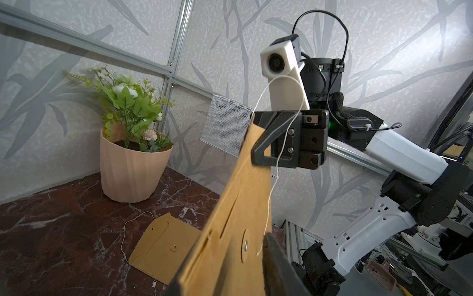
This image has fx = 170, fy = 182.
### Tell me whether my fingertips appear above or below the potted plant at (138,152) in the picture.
below

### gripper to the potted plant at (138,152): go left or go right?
left

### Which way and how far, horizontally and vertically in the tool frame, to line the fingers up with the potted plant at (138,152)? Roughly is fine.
left by 26 centimetres / down by 12 centimetres

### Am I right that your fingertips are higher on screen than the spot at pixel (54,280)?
yes

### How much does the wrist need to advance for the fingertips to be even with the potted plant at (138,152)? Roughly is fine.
33 centimetres

